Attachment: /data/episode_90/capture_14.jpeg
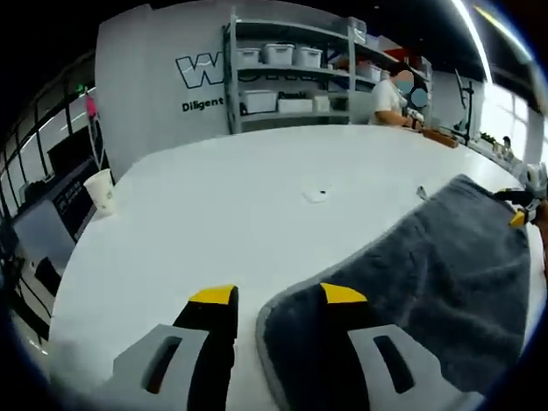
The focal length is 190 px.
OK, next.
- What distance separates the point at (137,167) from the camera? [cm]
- approx. 51.7 cm
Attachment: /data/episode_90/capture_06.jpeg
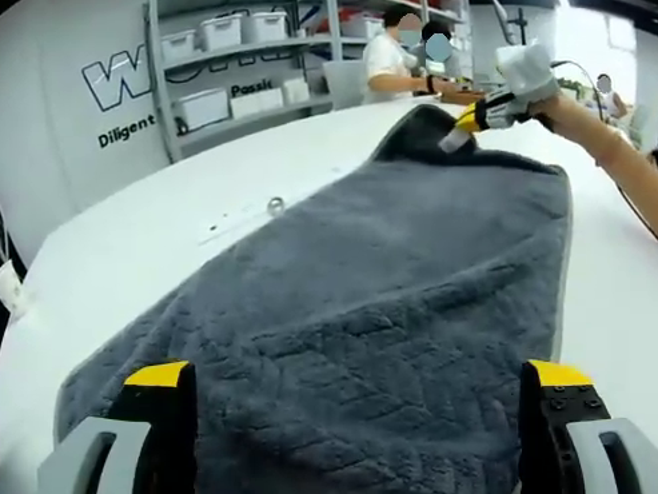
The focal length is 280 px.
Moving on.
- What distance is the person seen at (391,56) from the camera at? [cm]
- approx. 123.9 cm
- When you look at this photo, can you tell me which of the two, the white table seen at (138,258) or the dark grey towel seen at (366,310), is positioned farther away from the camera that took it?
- the white table
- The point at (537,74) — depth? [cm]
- approx. 22.8 cm
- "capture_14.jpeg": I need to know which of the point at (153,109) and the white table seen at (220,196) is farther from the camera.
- the point at (153,109)
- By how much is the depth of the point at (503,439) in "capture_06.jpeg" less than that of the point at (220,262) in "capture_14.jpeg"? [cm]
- 8.2 cm
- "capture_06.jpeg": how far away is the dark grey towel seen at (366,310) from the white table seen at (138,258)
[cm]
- approx. 32.2 cm
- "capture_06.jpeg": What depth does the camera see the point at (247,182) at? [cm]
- approx. 48.8 cm
